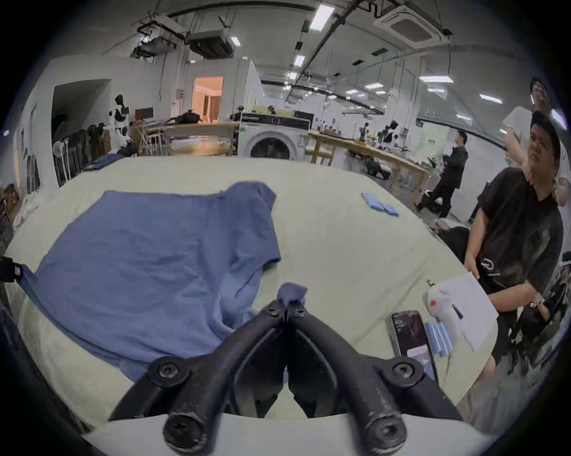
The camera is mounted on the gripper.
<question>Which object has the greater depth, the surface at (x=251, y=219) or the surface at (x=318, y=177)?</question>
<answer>The surface at (x=318, y=177)</answer>
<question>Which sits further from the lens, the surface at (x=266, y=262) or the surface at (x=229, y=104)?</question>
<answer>The surface at (x=229, y=104)</answer>
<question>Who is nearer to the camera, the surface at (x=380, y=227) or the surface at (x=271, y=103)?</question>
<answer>The surface at (x=380, y=227)</answer>
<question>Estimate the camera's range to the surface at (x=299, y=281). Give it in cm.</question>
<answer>Around 26.2cm</answer>
